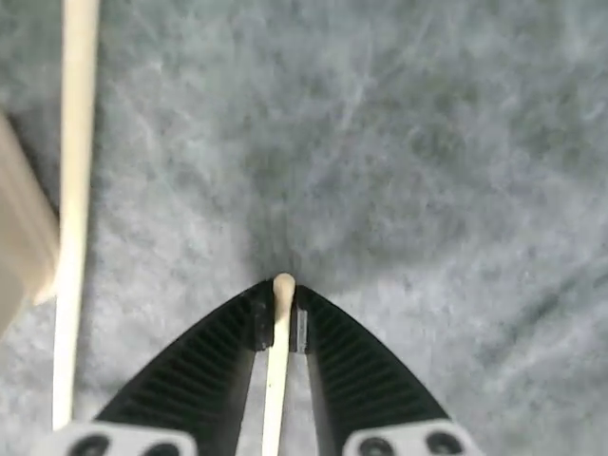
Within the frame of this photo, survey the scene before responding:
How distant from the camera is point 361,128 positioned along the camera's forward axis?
99mm

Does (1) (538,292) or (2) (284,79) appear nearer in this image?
(2) (284,79)

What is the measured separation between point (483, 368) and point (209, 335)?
92 mm

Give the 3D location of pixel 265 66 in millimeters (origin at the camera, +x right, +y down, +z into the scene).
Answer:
(-10, -34, 91)

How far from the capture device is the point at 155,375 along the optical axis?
89 mm

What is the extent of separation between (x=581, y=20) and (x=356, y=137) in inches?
2.00

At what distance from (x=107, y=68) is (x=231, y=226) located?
0.149 ft

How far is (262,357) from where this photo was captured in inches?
5.30

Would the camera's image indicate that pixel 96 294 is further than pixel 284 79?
Yes

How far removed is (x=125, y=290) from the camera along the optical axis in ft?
0.41

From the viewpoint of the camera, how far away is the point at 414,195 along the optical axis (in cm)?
10.8

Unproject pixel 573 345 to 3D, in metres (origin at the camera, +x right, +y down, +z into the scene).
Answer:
(0.082, 0.037, 0.136)

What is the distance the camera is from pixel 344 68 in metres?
0.09

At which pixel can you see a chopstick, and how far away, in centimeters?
(75, 190), 10.5 centimeters

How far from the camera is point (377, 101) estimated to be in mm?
95

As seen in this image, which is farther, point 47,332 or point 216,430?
point 47,332

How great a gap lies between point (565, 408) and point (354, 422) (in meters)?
0.11

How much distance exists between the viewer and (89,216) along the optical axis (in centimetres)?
11.1
